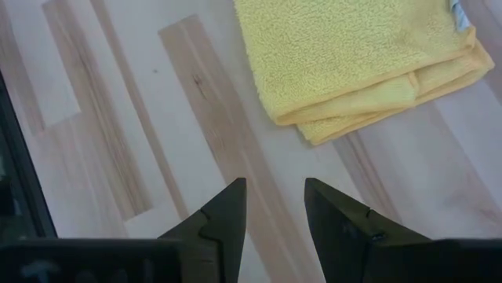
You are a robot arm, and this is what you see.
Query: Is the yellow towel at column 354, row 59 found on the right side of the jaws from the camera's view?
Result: Yes.
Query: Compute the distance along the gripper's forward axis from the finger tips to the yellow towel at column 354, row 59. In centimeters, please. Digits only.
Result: 11.6
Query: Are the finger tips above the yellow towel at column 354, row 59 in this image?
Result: No.
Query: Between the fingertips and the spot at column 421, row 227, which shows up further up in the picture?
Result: The fingertips.
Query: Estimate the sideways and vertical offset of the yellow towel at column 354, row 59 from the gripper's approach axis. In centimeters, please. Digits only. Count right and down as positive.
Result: 7.0, -4.7
